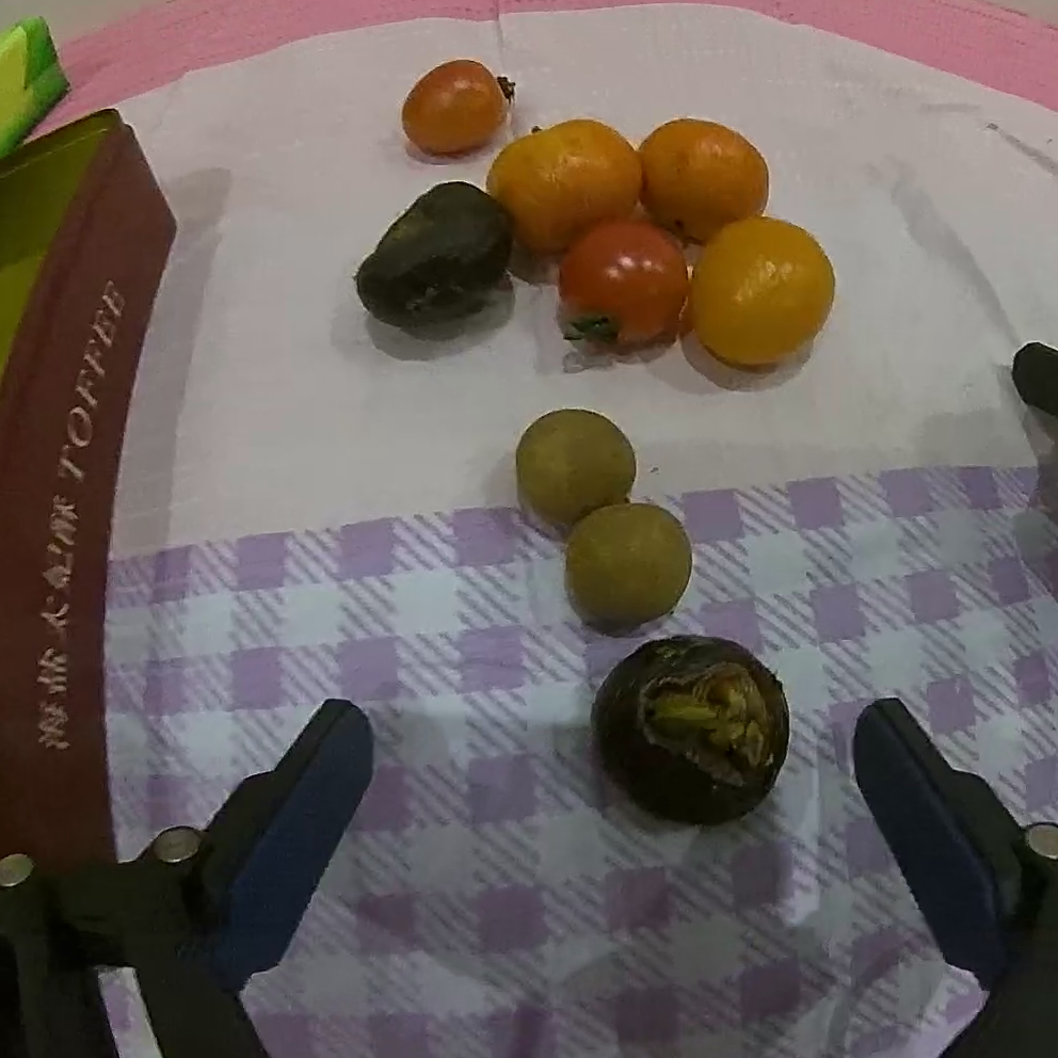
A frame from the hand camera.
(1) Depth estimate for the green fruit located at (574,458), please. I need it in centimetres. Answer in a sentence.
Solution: The estimated depth of the green fruit located at (574,458) from the camera is 13 cm.
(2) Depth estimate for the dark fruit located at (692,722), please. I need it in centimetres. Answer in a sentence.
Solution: The estimated depth of the dark fruit located at (692,722) from the camera is 11 cm.
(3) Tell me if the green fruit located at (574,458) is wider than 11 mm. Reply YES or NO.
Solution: YES
